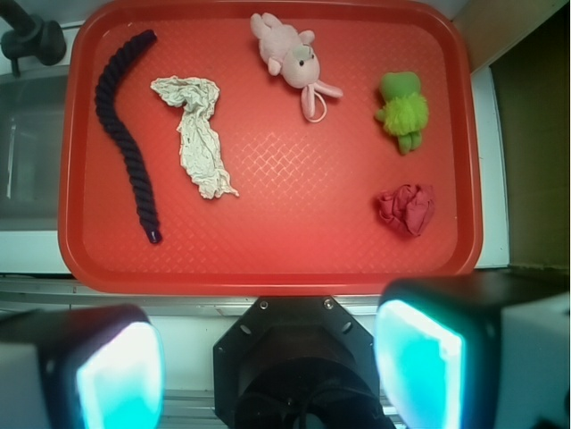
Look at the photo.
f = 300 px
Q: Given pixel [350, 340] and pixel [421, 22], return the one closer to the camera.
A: pixel [350, 340]
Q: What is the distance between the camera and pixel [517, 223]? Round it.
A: 29 centimeters
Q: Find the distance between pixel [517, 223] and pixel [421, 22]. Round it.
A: 24 centimeters
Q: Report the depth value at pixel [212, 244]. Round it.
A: 28 centimeters
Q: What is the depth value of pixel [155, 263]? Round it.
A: 28 centimeters
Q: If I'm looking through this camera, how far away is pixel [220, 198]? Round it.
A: 29 centimeters
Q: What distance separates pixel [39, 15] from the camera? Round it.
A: 28 centimeters
